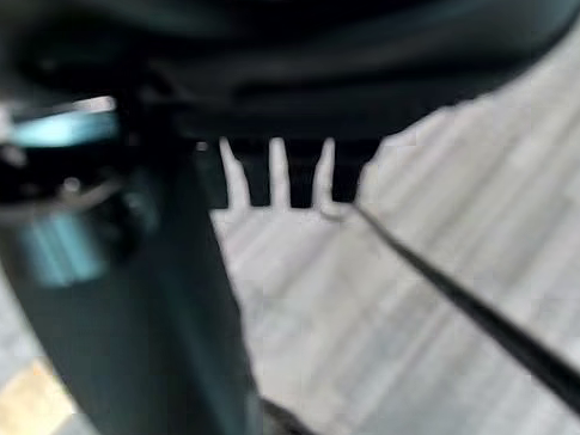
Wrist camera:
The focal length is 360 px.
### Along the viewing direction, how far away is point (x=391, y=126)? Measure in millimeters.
69 millimeters

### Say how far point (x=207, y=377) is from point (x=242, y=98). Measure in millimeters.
48 millimeters

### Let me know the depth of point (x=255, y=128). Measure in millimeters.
69 millimeters

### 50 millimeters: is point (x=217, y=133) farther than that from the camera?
Yes

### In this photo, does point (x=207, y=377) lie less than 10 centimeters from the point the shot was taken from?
Yes

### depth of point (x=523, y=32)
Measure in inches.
1.9 inches

